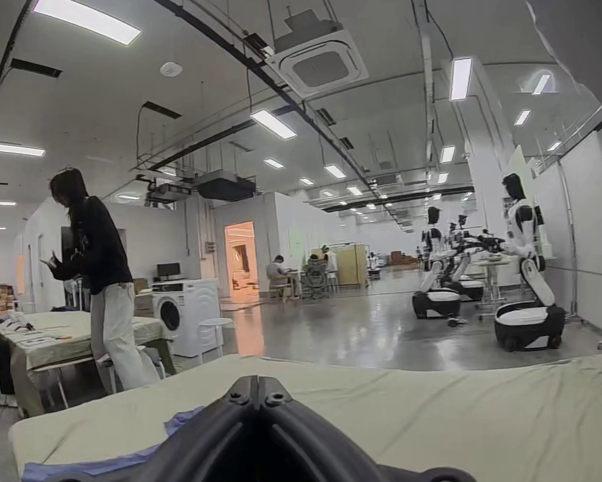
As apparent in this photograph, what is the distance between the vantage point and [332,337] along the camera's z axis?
3.491m

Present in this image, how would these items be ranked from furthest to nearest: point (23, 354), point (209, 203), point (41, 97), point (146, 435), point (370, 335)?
point (209, 203)
point (41, 97)
point (370, 335)
point (23, 354)
point (146, 435)

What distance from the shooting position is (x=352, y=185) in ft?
29.077

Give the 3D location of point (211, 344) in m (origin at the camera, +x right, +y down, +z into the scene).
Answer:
(-0.913, 1.078, 2.614)

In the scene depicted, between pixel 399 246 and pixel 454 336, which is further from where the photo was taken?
pixel 399 246

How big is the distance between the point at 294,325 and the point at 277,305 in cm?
242.4

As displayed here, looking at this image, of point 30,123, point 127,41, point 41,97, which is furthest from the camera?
point 30,123

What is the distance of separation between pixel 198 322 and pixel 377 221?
267.93 inches

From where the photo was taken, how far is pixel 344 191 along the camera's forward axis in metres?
8.976

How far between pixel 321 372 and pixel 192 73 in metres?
6.380

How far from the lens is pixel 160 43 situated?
3.919 metres

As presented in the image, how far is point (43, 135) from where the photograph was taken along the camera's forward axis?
4.987m

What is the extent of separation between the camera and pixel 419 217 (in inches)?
324.79

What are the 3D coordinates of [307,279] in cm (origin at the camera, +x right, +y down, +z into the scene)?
(19.0, 101.1, 729.6)

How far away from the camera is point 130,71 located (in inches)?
172.70

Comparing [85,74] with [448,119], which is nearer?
[85,74]

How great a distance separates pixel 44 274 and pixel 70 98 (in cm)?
439.3

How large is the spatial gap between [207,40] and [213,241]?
606.2 cm

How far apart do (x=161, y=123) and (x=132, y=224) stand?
120.99 inches

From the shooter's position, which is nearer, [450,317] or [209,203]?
[450,317]

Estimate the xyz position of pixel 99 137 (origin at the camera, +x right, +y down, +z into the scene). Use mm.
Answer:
(-5827, -3288, 6297)

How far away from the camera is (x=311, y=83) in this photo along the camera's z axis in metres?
3.387

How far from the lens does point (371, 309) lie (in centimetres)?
518.8
